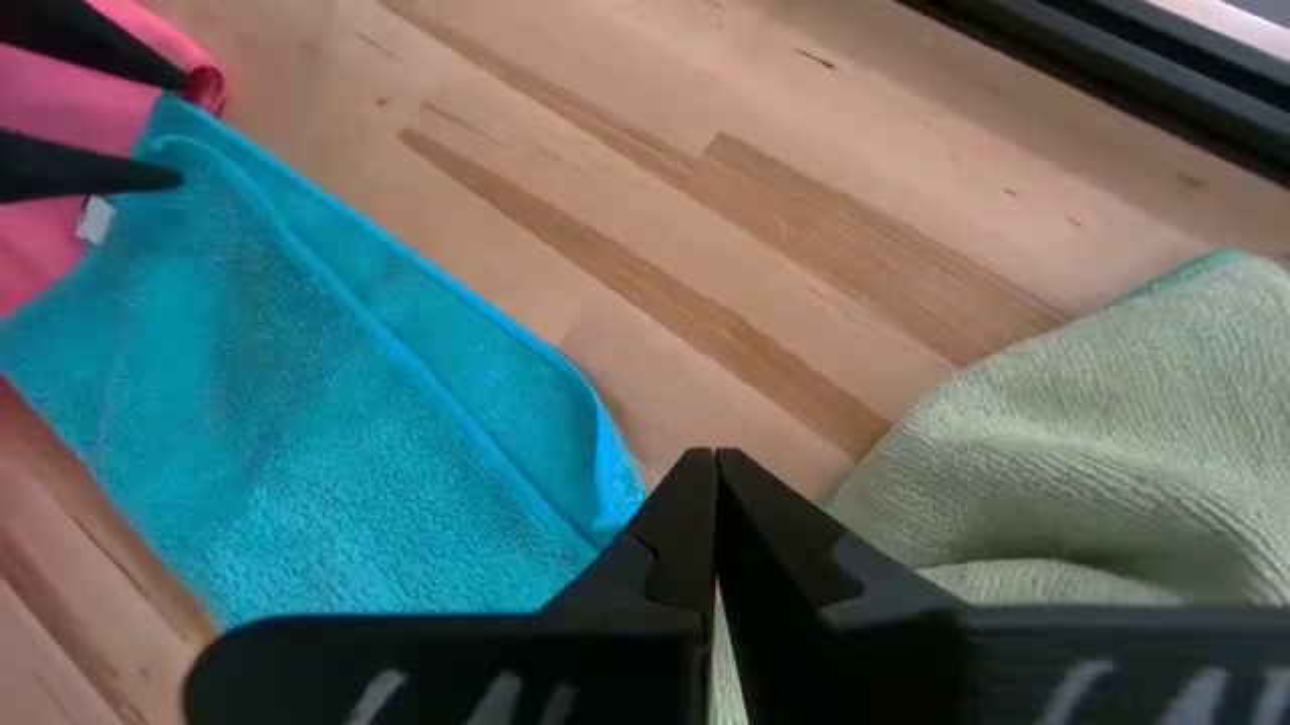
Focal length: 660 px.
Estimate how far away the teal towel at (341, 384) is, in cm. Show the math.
Physical size ≈ 16.6 cm
Endpoints: (196, 592), (426, 264)
Size in pixels = √((426 − 196)² + (592 − 264)²) = 401 px
Depth = focal length × physical size / size in pixels = 660 × 16.6 / 401 = 27.3 cm
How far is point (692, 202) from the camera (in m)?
0.241
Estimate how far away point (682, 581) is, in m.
0.063
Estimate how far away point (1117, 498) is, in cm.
14.8
